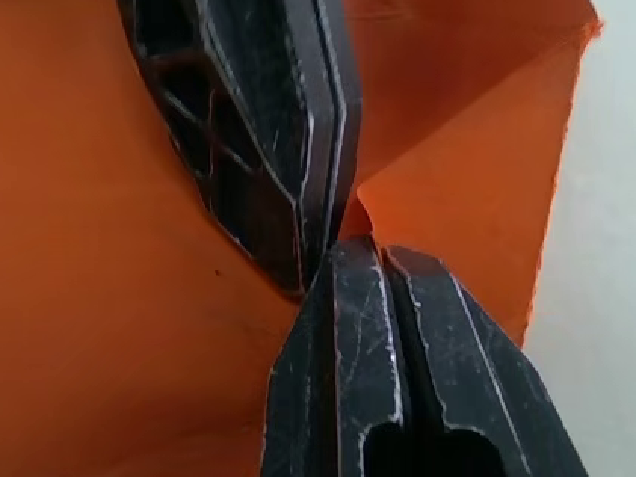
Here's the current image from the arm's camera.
1. Compute the depth of the spot at pixel column 351, row 338 in camera coordinates.
Depth: 7.0cm.
2. between the spot at pixel column 159, row 236 and the spot at pixel column 630, row 278 which is further from camera
Farther: the spot at pixel column 630, row 278
3. I'd like the distance from the camera to the spot at pixel column 324, row 139.
8.2cm.
4. How long would a straight line from the spot at pixel column 283, row 254 to the spot at pixel column 324, row 139 be?
2.1cm
5. From where this photo was taken, how far away is the spot at pixel column 283, row 254?
About 9.4cm from the camera.
